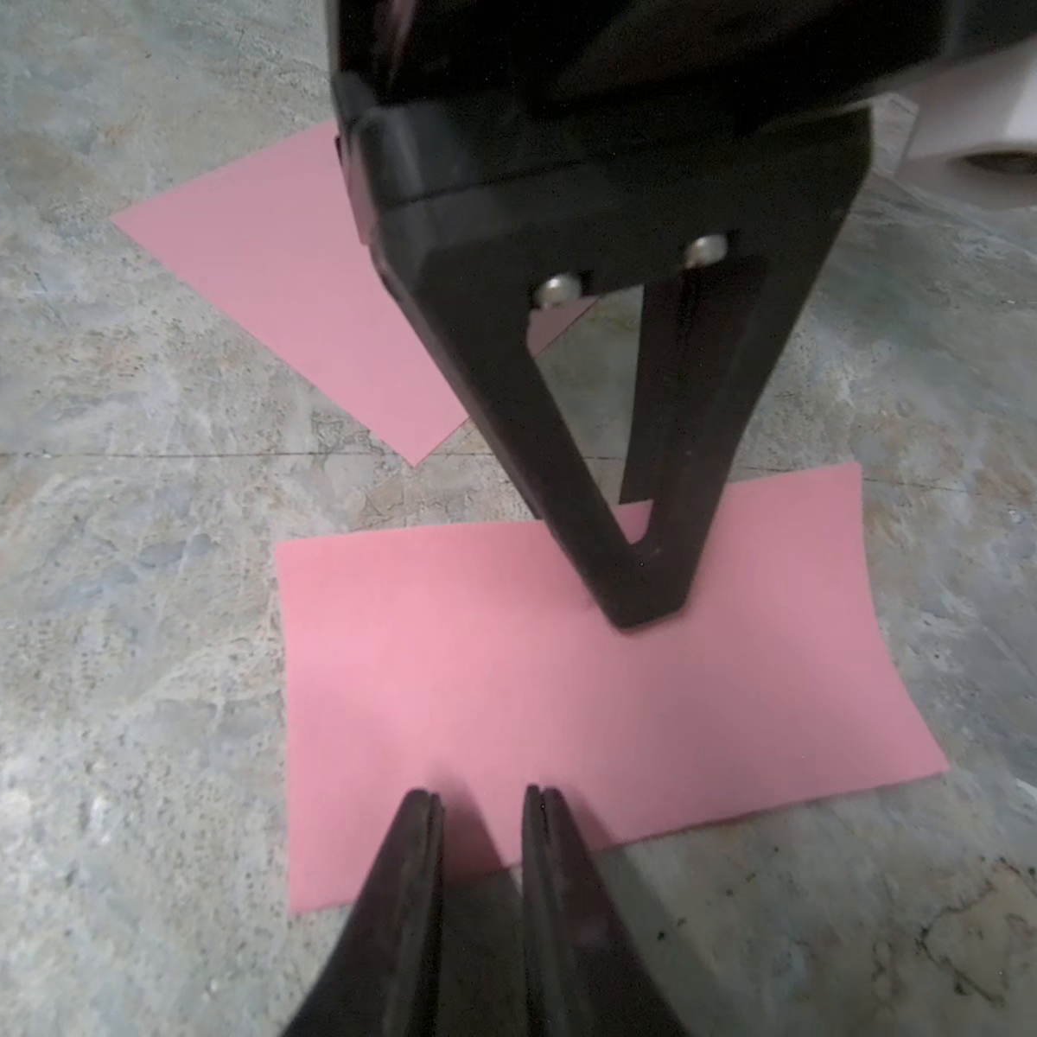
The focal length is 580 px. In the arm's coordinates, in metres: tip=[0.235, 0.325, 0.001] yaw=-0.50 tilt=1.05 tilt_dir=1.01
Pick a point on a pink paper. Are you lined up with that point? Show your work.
Pink paper: pixel (251, 232)
Going straight down, the gripper lands at: (472, 845)
Gap right in the image ≈ -0.068 m
Gap up in the image ≈ 0.152 m
Image right, in the arm's axes = (cos(yaw), sin(yaw)) = (cos(-0.50), sin(-0.50)) = (0.878, -0.479)
Image up, in the arm's axes = (-sin(yaw), cos(yaw)) = (0.479, 0.878)
Move = gap right × image right + gap up × image up = -0.068 × (0.878, -0.479) + 0.152 × (0.479, 0.878) = (0.013, 0.166) m
Target = tip + move = (0.235, 0.325) + (0.013, 0.166) = (0.248, 0.491) m
Distance to move = √(0.013² + 0.166²) = 0.167 m
Lined up (within 0.02 m)? 0.167 ≥ 0.02, so no
